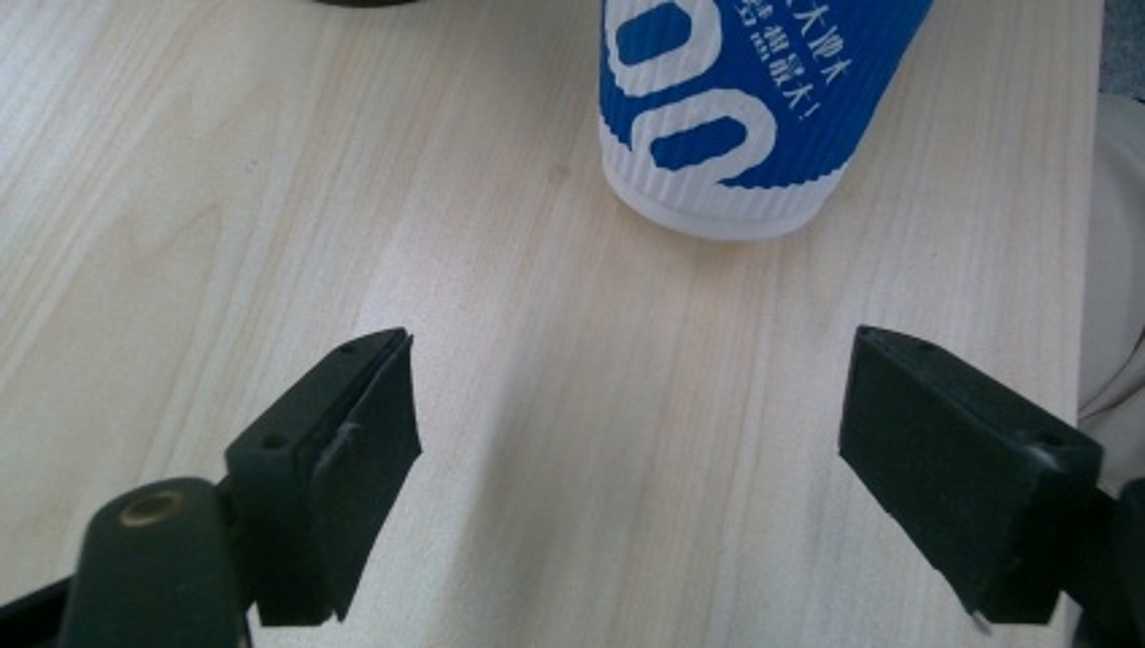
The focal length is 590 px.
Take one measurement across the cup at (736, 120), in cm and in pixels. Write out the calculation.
Actual size ≈ 5.6 cm
Edge pixels: (600, 120), (868, 120)
Size in pixels = 868 − 600 = 268 px
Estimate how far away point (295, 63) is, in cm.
16.9
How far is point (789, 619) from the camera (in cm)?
14.0
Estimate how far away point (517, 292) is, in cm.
15.6
